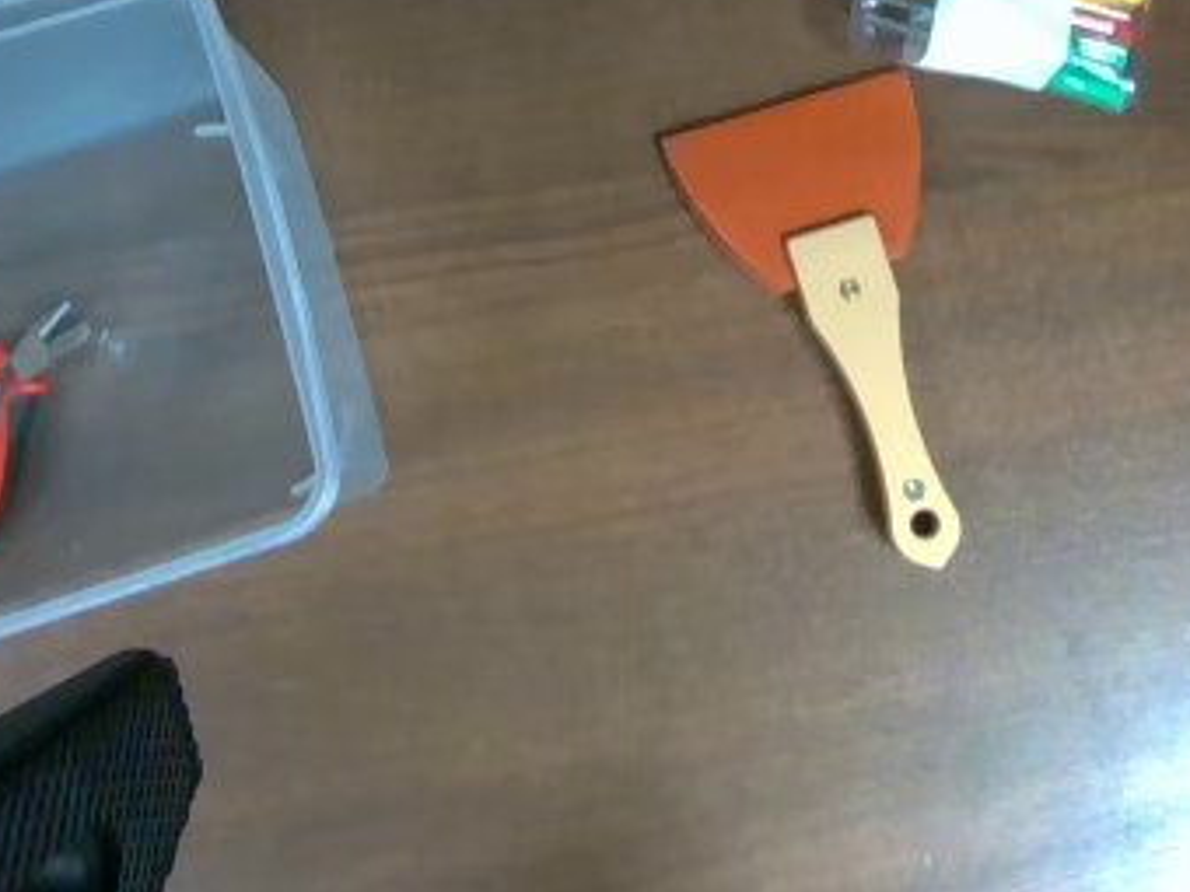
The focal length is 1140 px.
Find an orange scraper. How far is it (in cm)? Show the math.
Position in the image: (796, 173)
Endpoints: (783, 104), (921, 563)
Apparent size = sqrt((921 - 783)**2 + (563 - 104)**2) = 479 px
Actual size ~ 17.9 cm
Distance = focal length * actual size / apparent size = 1140 * 17.9 / 479 = 42.6 cm
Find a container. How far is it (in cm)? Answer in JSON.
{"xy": [12, 155], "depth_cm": 43.0}
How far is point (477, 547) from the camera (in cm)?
42.0
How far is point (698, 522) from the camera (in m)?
0.42
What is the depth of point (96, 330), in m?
0.43
